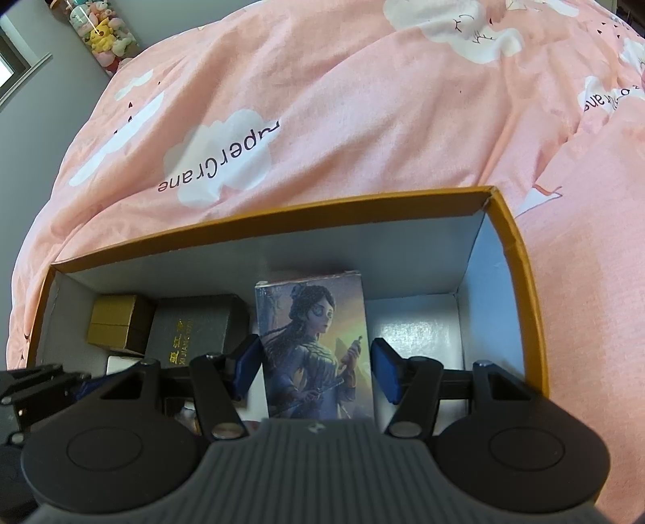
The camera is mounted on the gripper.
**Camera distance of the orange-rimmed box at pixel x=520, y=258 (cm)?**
About 8.6 centimetres

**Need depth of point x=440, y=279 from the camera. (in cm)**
About 17.3 centimetres

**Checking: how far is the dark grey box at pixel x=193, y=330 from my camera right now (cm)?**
About 19.8 centimetres

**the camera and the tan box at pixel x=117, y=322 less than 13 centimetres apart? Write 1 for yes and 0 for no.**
0

